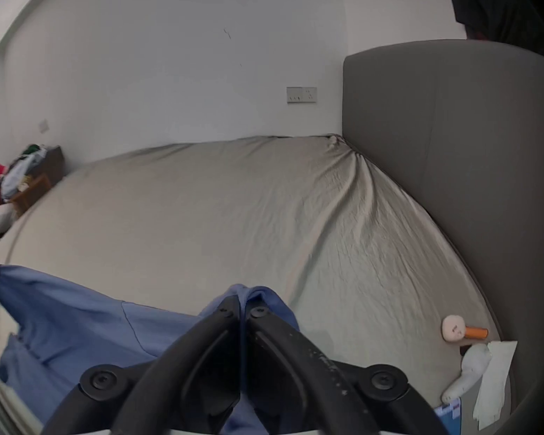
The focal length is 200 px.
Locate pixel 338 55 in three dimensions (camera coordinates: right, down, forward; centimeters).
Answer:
(41.8, -91.7, 86.3)

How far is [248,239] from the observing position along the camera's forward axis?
1.474 feet

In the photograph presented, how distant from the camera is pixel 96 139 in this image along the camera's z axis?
3.348ft

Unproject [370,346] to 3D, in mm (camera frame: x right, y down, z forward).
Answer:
(160, 199, 247)

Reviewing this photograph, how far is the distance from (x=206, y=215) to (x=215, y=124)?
2.681 ft

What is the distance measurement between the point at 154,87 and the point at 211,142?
521 mm

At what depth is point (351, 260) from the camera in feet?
1.28

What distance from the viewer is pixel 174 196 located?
0.61 metres

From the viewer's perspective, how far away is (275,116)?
1.09 meters

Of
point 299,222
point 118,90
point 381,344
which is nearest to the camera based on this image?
point 381,344

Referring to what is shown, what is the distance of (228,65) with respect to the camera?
0.88m

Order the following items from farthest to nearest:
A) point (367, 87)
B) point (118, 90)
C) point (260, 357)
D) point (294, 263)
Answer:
point (118, 90) > point (367, 87) > point (294, 263) > point (260, 357)

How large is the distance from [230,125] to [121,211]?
32.31 inches

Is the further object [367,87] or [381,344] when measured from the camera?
[367,87]

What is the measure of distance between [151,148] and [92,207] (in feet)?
2.28

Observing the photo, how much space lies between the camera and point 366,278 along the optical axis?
1.155 feet

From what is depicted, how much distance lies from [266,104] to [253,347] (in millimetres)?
1199

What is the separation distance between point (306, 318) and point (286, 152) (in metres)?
0.78

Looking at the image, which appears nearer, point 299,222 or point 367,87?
point 299,222

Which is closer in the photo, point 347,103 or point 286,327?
point 286,327

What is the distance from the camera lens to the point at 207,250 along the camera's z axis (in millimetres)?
420

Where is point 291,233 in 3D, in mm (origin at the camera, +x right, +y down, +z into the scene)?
(46, 37, 462)

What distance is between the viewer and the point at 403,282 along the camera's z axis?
0.33 m
